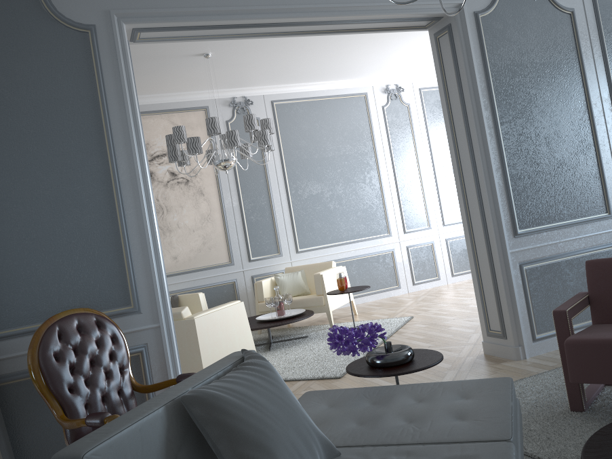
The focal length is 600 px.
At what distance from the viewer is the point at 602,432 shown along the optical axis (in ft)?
6.18

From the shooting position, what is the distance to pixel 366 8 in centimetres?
350

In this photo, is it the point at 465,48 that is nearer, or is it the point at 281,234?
the point at 465,48

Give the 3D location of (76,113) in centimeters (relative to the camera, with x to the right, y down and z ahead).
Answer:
(-112, -56, 289)

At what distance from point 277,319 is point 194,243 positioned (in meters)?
1.74

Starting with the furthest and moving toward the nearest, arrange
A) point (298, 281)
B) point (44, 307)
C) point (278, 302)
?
point (298, 281)
point (278, 302)
point (44, 307)

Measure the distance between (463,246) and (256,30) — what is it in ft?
17.3

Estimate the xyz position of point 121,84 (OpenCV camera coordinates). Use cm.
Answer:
(-92, -73, 297)

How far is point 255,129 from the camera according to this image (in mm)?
5125

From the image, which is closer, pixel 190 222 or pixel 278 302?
pixel 278 302

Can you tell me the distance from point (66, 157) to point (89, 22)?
69cm

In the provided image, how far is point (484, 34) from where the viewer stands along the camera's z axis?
3.77 metres

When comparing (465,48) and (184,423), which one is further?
(465,48)

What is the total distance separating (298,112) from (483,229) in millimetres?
3900

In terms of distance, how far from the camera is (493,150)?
3.74 m

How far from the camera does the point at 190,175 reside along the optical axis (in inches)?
265

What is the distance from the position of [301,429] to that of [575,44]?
3.55 meters

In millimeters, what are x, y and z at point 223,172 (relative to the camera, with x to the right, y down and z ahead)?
(-940, -653, 6858)

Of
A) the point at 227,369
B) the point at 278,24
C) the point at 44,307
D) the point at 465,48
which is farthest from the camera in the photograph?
the point at 465,48

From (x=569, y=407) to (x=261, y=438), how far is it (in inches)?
73.4

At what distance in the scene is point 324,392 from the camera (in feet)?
7.74

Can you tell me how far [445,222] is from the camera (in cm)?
786

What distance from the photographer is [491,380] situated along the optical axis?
2160 mm
